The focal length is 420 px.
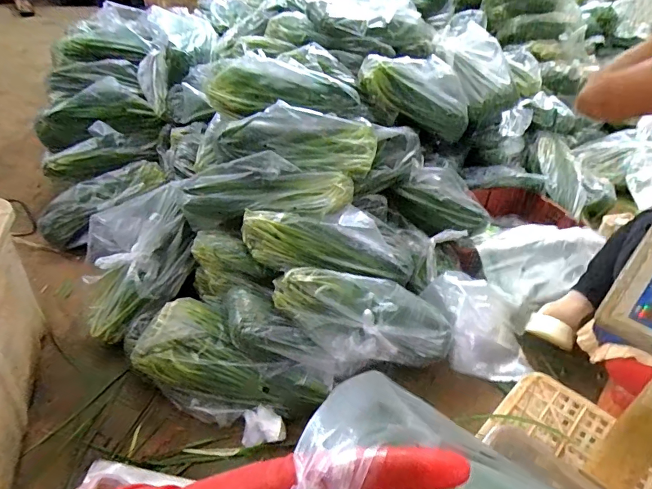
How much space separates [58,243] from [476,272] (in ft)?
3.770

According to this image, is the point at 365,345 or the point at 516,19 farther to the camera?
the point at 516,19

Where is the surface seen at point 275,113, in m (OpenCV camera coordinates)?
(-0.119, -0.310, 0.986)

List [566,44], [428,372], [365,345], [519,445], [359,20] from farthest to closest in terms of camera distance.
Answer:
[566,44], [359,20], [428,372], [365,345], [519,445]

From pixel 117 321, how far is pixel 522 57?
1.820 meters

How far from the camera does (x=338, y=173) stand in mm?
1012

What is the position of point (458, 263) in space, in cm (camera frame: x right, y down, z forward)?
(37.1, 5.4, 116.7)

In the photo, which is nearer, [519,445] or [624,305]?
[624,305]

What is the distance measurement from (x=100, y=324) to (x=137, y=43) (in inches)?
46.02

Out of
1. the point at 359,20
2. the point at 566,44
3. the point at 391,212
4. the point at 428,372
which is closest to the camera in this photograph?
the point at 428,372

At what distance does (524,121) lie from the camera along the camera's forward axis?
152.9cm

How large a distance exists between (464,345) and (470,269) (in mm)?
279

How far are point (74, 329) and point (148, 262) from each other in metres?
0.247

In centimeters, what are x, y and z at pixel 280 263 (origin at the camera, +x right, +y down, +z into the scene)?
(-10.1, 4.2, 91.8)

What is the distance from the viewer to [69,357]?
0.986 metres

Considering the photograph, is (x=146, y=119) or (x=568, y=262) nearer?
(x=568, y=262)

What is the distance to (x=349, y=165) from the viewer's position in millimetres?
1025

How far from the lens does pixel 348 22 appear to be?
1323 millimetres

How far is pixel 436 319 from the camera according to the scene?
35.19 inches

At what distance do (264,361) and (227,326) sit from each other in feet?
0.351

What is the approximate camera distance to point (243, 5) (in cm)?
173.1

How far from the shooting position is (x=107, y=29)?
1523 millimetres

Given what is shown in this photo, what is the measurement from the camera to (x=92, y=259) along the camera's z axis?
1014 mm
